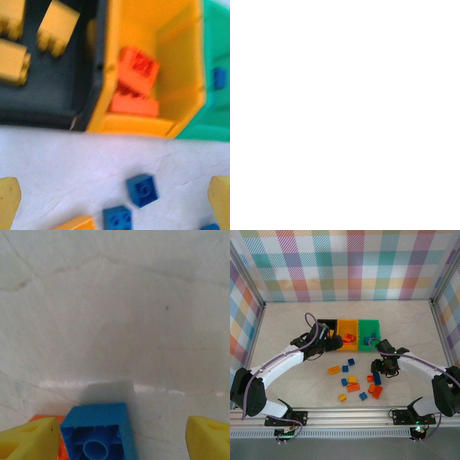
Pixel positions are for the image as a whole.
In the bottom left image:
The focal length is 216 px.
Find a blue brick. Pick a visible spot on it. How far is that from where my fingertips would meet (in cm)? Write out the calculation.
Where the fingertips would meet: at (121, 427), depth ≈ 9.3 cm
Blue brick: at (98, 439), depth ≈ 10.5 cm
Forward = object depth - fingertip depth = 10.5 - 9.3 = 1.2 cm
Right of the fingertips ≈ -1.1 cm
Down from the fingertips ≈ 1.0 cm
Straight-line distance = √(forward² + right² + down²) = √(1.2² + (-1.1)² + 1.0²) = 1.9 cm
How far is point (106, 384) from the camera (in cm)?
12.2
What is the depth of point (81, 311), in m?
0.11
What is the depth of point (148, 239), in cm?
9.7
